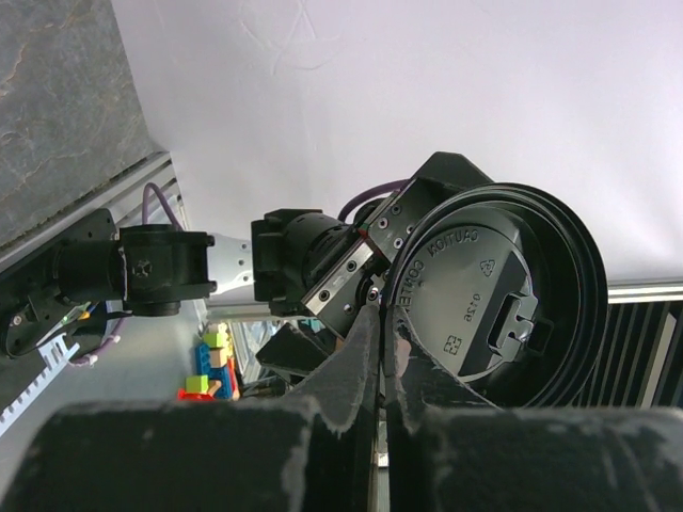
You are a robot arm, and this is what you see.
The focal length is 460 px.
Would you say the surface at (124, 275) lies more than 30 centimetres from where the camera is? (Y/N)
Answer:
Y
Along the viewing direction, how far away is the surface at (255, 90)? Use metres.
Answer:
0.699 metres
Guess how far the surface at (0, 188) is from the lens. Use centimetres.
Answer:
43.4 centimetres
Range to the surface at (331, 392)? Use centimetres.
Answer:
8.1 centimetres
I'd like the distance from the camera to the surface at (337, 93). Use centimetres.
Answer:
69.1 centimetres
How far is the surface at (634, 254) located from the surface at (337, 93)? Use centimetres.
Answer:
58.0 centimetres
